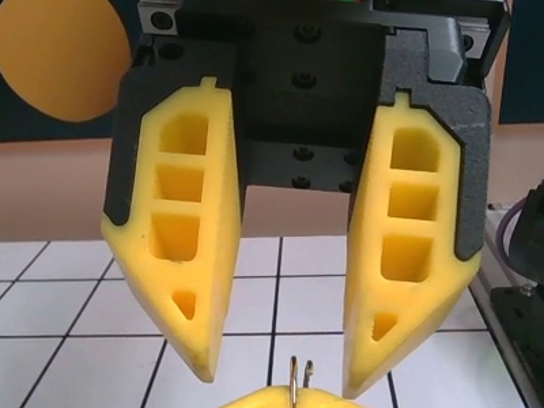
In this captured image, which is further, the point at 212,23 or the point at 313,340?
the point at 313,340

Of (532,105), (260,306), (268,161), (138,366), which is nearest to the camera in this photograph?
(268,161)

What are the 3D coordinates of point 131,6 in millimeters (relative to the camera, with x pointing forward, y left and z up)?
(658, 169, 238)

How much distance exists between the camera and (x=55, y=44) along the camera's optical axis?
681mm

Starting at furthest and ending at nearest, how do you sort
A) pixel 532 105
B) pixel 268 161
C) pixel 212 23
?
pixel 532 105 → pixel 268 161 → pixel 212 23

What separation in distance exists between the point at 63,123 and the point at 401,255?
27.00 inches

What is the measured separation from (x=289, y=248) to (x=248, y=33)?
1.697ft

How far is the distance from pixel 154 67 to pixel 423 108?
65mm

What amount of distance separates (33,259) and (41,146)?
167mm

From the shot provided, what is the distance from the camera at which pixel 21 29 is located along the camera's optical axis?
67.6 centimetres

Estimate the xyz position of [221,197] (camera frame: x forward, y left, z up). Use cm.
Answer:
(12.0, 1.1, 0.1)

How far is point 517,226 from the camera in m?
0.403

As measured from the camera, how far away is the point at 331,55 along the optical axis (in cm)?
14.0

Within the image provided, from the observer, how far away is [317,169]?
0.564 feet

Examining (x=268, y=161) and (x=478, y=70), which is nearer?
(x=478, y=70)

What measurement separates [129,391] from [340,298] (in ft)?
0.727

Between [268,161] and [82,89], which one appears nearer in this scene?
[268,161]

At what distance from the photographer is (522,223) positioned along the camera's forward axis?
1.307 feet

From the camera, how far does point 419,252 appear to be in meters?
0.118

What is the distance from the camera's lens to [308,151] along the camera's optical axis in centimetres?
16.8

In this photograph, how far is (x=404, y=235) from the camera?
11.5 centimetres

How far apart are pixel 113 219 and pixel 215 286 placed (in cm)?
2.7

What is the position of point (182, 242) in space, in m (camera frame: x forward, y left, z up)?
(0.124, 0.020, -0.009)
